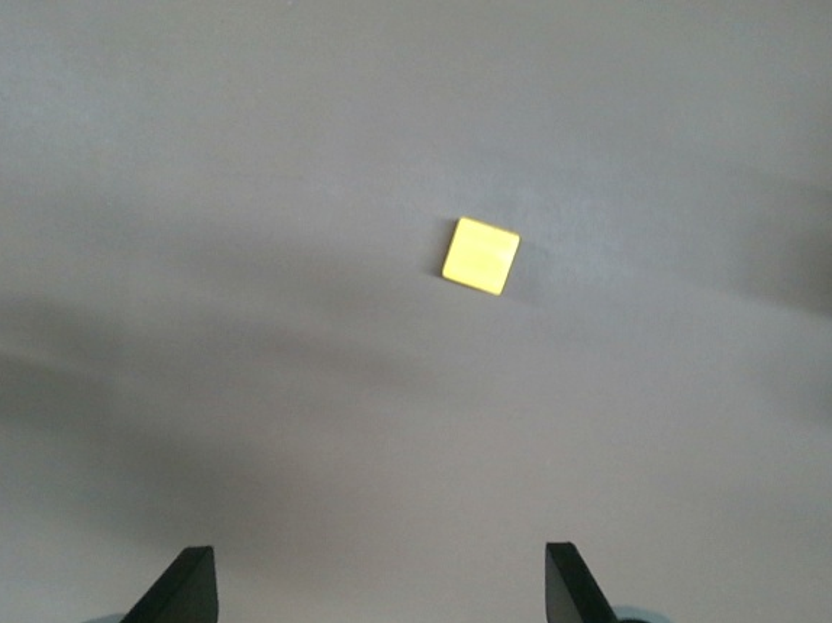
The real-world width of the small yellow block @ column 479, row 255 is close to 0.054 metres.
From where the picture was taken, the small yellow block @ column 479, row 255 is about 0.443 metres away.
